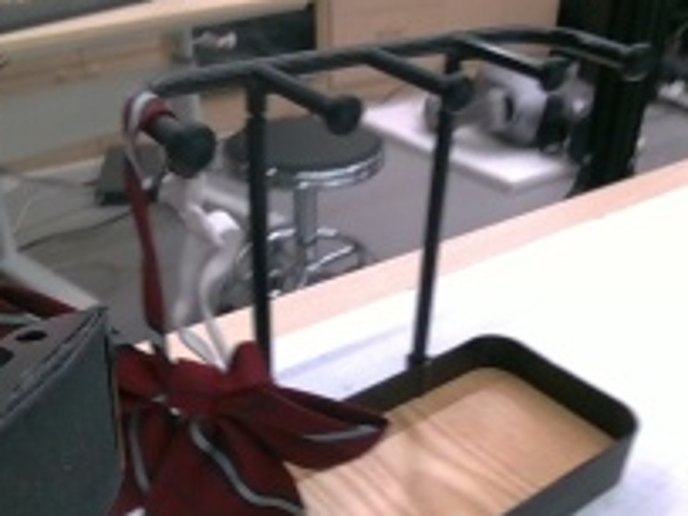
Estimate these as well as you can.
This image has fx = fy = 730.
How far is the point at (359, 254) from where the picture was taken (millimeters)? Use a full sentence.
The z-distance from the camera to the point at (359, 254) is 1755 mm.
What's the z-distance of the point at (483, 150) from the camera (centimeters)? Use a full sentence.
Relative to the camera, the point at (483, 150) sits at a depth of 258.3 cm.
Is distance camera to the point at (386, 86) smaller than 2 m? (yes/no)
No
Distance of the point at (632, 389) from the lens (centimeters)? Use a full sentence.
The point at (632, 389) lies at roughly 39.9 cm from the camera.
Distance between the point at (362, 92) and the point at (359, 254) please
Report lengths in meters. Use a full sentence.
Measured point to point, the point at (362, 92) and the point at (359, 254) are 1.479 m apart.
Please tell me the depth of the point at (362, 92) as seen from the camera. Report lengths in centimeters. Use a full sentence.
The camera sees the point at (362, 92) at a depth of 307.3 cm.
